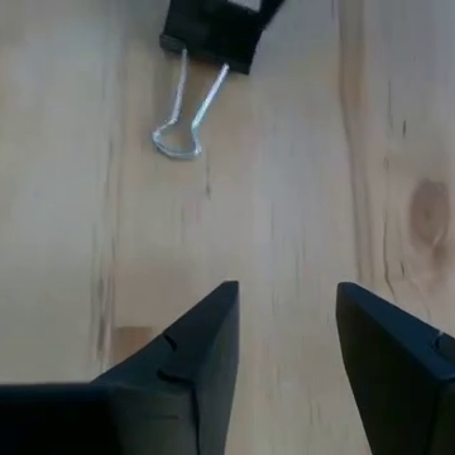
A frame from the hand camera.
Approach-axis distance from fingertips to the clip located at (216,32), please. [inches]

2.3 in more.

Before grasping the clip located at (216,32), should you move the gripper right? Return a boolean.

False

